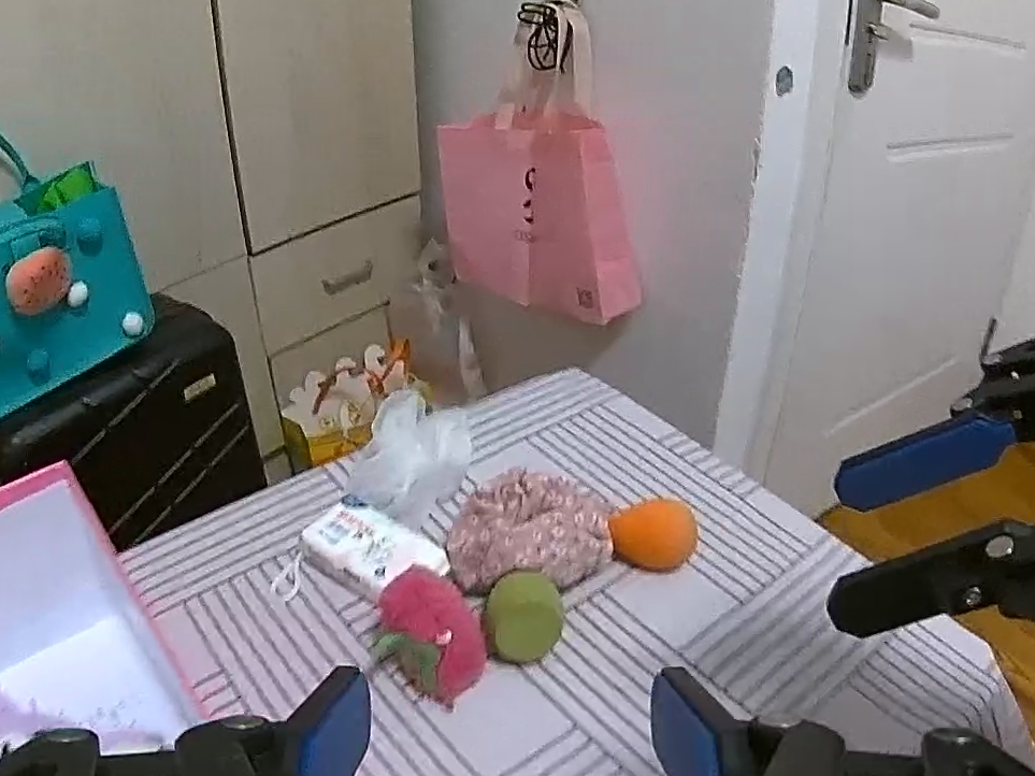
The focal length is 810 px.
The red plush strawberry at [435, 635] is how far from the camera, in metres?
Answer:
0.371m
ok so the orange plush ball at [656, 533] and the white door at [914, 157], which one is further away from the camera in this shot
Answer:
The white door
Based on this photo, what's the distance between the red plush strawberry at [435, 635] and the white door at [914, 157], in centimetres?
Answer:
106.1cm
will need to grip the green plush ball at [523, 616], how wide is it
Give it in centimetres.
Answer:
4.2cm
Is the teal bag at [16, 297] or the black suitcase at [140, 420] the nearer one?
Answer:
The teal bag
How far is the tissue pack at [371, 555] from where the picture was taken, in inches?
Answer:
17.3in
